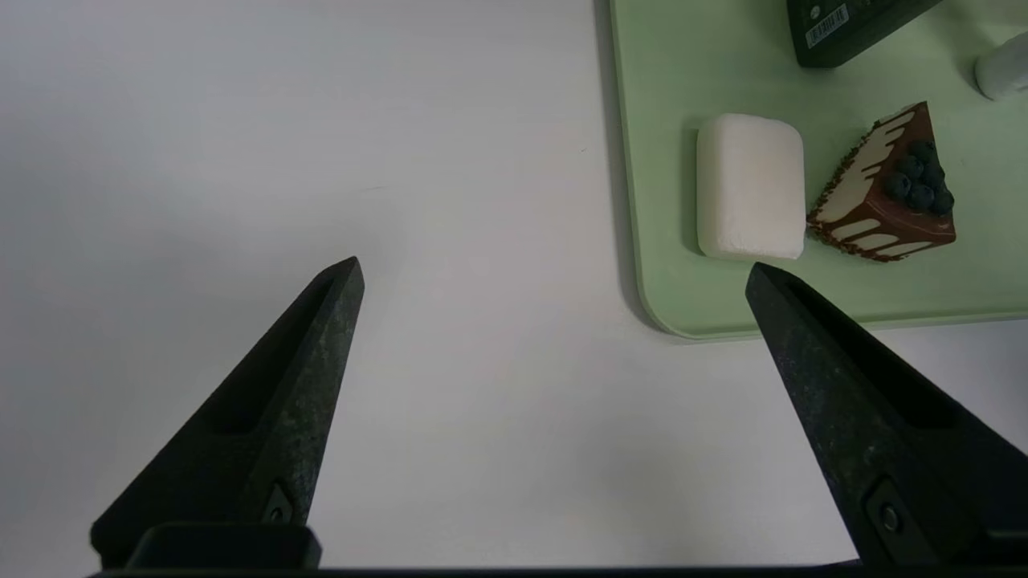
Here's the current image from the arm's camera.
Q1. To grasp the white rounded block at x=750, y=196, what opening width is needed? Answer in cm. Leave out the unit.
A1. 6.3

